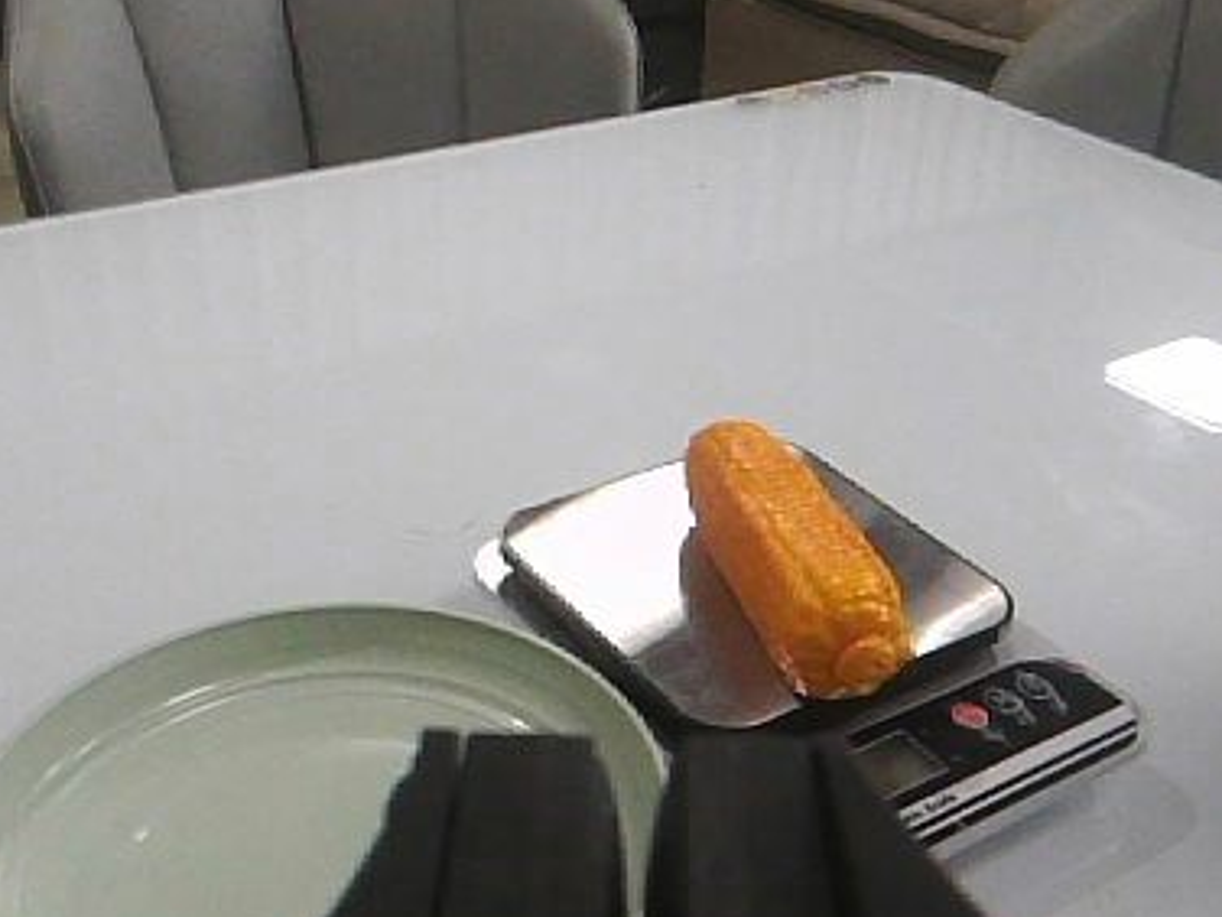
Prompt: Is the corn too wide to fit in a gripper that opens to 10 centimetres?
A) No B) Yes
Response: A) No

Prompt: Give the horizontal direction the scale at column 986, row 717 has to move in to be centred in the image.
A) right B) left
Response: B) left

